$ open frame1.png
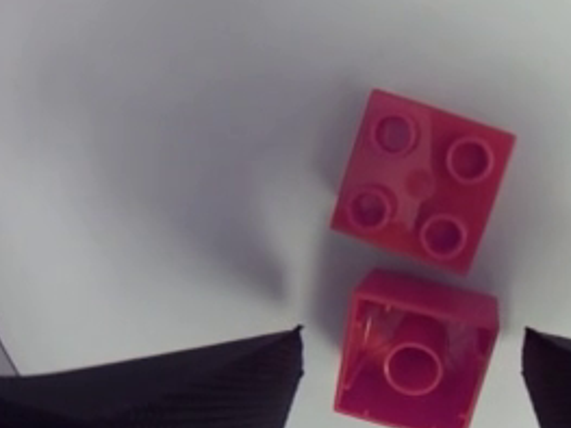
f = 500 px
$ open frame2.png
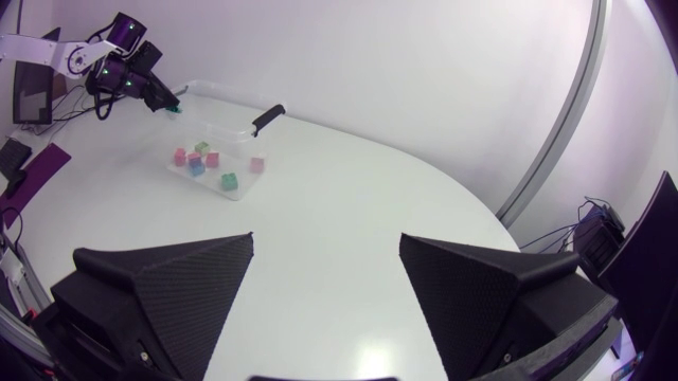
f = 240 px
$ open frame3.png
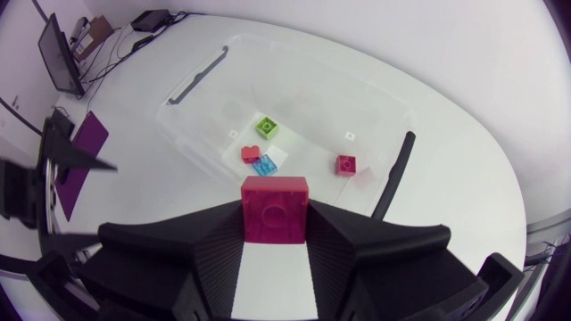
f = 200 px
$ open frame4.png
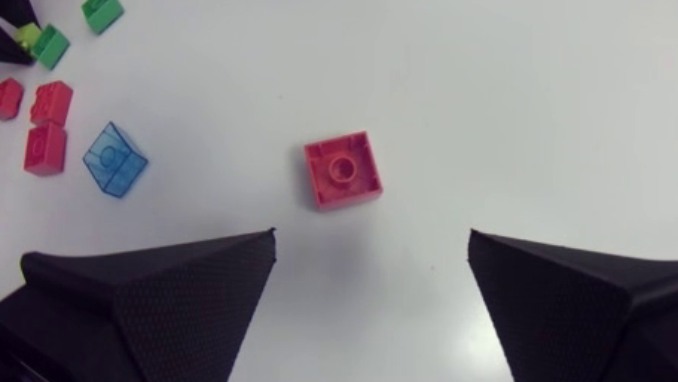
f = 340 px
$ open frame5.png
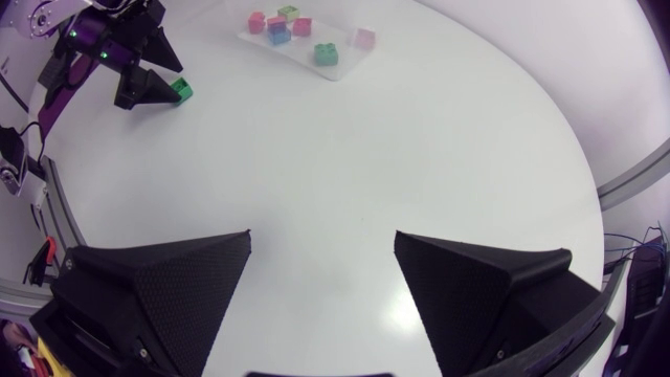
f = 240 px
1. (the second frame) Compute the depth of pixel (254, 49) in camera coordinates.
72.3 cm.
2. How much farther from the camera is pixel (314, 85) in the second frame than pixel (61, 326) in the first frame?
59.1 cm.
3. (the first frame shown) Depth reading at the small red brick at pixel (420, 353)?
10.6 cm.
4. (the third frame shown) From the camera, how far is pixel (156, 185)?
37.6 cm.
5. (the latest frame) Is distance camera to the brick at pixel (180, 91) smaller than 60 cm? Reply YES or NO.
YES.
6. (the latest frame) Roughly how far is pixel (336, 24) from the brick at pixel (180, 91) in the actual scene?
23.5 cm.
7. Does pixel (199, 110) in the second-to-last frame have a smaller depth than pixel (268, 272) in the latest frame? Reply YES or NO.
YES.
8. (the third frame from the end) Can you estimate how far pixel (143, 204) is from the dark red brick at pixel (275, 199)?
40.9 cm.
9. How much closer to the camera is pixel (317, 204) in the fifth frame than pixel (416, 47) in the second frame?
36.3 cm.
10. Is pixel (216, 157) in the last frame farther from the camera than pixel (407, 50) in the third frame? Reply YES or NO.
NO.
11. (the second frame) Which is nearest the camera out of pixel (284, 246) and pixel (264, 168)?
Pixel (284, 246).
